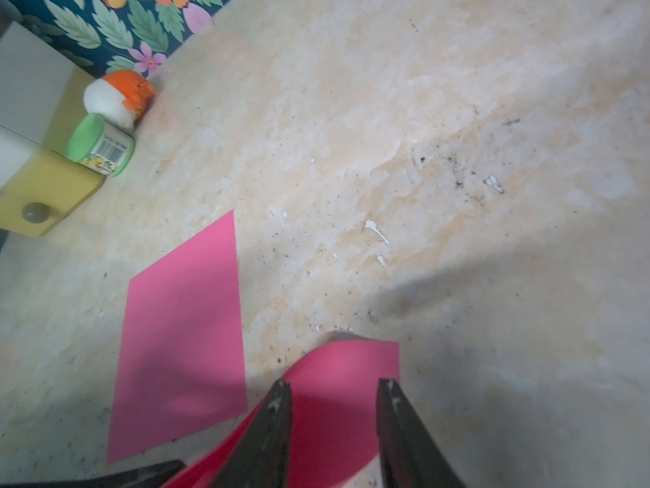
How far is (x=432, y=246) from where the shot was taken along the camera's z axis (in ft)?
0.46

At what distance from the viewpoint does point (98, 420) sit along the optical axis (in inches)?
9.19

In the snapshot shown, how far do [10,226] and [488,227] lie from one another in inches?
25.34

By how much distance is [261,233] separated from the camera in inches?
8.15

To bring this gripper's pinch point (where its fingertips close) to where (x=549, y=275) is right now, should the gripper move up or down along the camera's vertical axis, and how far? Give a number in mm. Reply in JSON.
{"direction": "up", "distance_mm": 36}

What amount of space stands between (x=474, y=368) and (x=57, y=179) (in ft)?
1.76

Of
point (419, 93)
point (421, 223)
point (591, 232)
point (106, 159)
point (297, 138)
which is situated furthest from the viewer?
point (106, 159)

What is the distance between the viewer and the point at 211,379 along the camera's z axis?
186 millimetres

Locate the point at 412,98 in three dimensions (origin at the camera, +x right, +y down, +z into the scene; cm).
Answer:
(5.7, -8.9, 17.7)

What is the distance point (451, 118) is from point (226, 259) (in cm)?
18.1

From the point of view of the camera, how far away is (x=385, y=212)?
0.16 metres

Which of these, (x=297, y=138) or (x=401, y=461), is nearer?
(x=401, y=461)

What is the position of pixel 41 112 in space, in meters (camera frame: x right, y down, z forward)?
(-0.383, -0.165, 0.366)

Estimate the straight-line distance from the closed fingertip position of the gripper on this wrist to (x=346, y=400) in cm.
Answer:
3.1

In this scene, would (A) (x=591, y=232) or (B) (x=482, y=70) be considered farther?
(B) (x=482, y=70)

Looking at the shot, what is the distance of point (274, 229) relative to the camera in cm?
20.1

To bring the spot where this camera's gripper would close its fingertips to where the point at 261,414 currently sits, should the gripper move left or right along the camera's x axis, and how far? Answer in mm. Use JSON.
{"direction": "left", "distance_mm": 19}

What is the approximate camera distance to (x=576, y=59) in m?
0.13

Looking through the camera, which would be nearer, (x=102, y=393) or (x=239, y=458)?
(x=239, y=458)

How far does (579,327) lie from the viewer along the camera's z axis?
0.10m

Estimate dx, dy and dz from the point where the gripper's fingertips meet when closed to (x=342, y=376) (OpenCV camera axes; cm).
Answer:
(0.7, 0.8, 2.9)

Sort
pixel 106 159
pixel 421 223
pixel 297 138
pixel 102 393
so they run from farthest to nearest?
pixel 106 159 > pixel 102 393 > pixel 297 138 > pixel 421 223

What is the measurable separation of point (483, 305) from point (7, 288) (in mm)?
732

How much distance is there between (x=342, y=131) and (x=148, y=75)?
0.52 metres

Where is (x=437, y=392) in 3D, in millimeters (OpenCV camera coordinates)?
(49, 60, 120)

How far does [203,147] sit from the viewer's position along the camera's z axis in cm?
29.7

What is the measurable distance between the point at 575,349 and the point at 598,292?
2.2 cm
